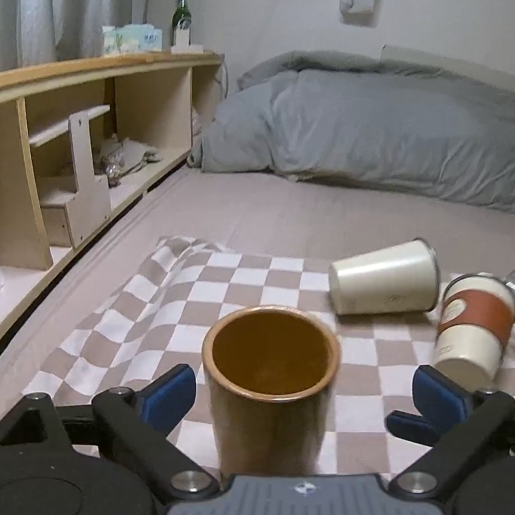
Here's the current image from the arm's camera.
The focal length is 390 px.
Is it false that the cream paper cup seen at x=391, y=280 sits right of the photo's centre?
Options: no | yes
no
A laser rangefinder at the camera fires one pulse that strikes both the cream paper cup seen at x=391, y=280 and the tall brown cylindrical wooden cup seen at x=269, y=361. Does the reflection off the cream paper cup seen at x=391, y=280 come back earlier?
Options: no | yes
no
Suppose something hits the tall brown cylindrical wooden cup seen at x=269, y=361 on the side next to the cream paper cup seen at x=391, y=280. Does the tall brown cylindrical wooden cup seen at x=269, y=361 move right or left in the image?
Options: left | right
left
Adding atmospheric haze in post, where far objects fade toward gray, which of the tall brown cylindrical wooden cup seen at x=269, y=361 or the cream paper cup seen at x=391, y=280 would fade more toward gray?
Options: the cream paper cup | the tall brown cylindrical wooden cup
the cream paper cup
